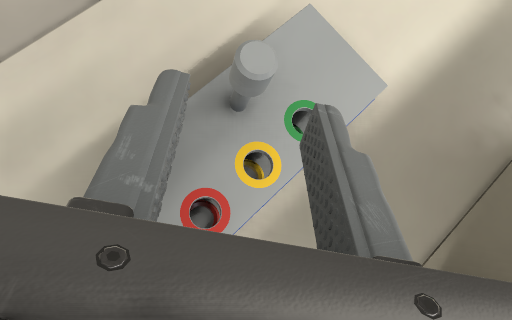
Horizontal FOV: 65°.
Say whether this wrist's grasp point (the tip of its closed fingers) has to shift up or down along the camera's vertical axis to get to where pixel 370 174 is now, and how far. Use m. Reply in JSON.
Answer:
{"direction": "down", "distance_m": 0.023}

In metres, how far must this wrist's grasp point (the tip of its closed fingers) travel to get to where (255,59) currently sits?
0.037

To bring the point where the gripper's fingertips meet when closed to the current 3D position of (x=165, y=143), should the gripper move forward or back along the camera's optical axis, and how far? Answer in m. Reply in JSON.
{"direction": "back", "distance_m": 0.046}

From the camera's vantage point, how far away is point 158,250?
61mm

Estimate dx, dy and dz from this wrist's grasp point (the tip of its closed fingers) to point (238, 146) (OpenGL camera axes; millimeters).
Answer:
(-7, -11, -76)

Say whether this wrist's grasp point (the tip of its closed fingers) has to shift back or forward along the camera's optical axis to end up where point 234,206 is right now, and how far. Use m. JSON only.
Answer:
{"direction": "forward", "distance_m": 0.067}

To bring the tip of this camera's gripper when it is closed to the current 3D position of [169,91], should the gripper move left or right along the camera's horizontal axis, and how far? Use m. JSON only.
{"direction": "left", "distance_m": 0.024}

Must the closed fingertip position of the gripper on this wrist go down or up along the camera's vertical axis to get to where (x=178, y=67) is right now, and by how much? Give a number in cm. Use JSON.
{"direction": "up", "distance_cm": 4.7}

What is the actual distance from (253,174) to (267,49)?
0.110 meters

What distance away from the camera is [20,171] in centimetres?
24.9

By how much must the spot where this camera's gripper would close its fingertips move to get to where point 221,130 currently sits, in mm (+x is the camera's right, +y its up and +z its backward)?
(-17, -2, -76)

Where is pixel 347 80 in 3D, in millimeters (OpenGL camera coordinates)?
(57, 50, -251)

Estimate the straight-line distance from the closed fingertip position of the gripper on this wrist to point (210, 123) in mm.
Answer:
79

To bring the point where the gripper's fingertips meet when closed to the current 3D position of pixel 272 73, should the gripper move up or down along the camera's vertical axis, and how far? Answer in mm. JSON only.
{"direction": "up", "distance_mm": 20}

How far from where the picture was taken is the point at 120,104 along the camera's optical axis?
271 mm

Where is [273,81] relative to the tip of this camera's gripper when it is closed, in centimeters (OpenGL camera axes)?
(1.3, 2.9, -8.9)

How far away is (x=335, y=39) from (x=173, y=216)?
14.9 cm

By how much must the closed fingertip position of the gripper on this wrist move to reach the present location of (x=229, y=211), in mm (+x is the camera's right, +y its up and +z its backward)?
(-11, -46, -66)

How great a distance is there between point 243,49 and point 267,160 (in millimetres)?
111

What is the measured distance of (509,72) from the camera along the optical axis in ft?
1.126
